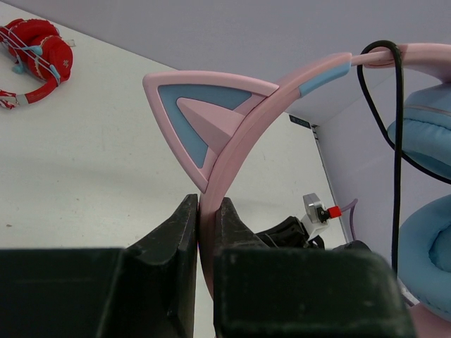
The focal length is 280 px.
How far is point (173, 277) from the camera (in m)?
0.060
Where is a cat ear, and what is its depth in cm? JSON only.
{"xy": [199, 107], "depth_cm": 10.7}
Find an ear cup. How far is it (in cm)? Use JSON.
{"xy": [426, 132], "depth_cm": 12.9}
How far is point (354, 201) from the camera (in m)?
0.926
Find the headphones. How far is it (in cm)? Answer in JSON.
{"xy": [33, 41], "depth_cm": 52.2}
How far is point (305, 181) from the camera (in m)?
0.883
